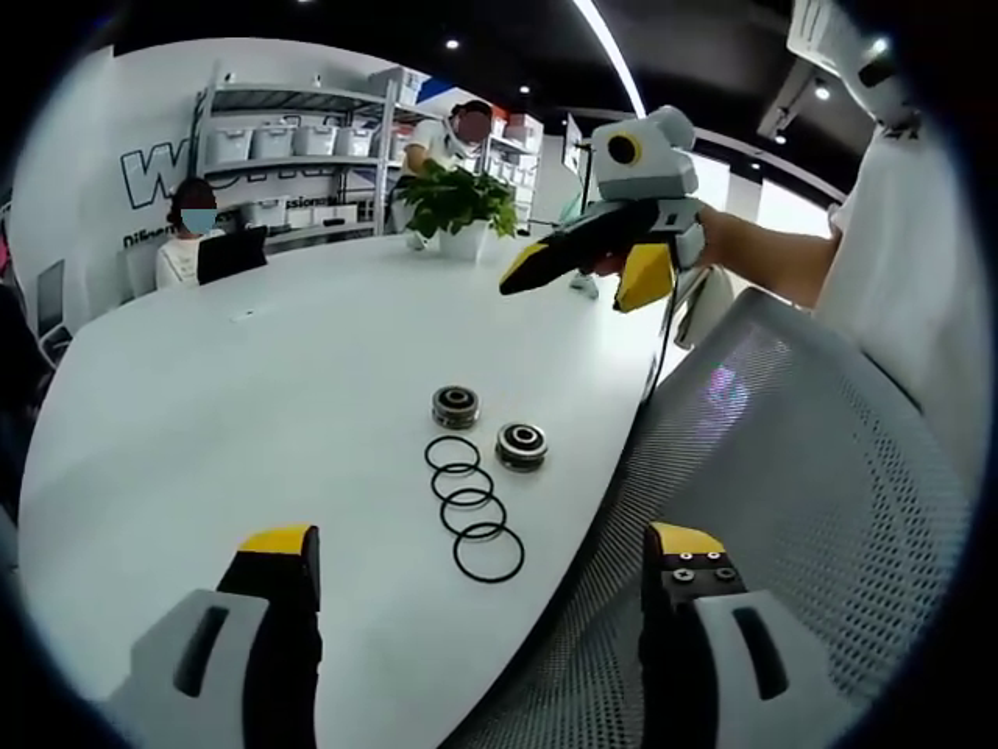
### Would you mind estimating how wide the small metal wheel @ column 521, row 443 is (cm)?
about 3.9cm

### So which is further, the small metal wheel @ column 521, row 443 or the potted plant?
the potted plant

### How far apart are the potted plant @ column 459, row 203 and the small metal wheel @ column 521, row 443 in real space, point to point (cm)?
about 78.3cm

